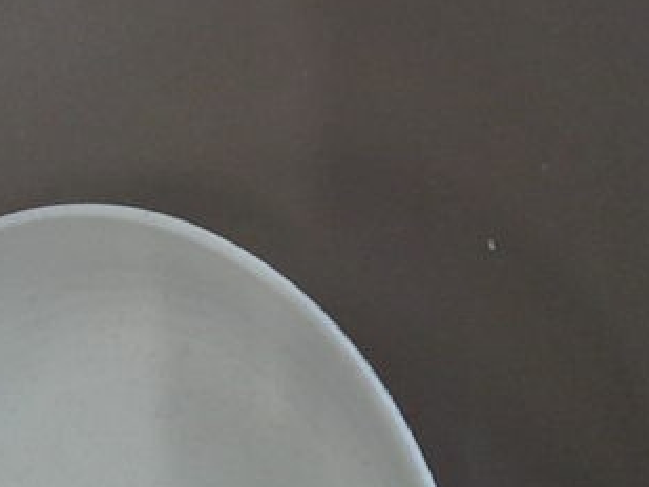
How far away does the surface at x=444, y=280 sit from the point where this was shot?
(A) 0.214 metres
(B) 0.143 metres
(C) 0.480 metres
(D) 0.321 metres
(A)
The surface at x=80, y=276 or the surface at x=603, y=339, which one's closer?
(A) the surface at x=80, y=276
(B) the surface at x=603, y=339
(B)
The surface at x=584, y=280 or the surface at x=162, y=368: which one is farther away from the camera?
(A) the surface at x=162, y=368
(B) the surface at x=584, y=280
(A)
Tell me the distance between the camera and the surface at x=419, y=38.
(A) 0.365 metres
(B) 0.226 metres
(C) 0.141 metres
(B)
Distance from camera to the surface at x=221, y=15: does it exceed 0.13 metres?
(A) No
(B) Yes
(B)
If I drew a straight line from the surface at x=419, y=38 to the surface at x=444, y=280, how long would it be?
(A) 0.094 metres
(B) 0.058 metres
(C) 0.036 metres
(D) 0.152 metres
(B)
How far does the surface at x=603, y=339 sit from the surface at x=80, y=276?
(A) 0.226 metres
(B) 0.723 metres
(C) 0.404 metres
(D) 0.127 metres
(D)
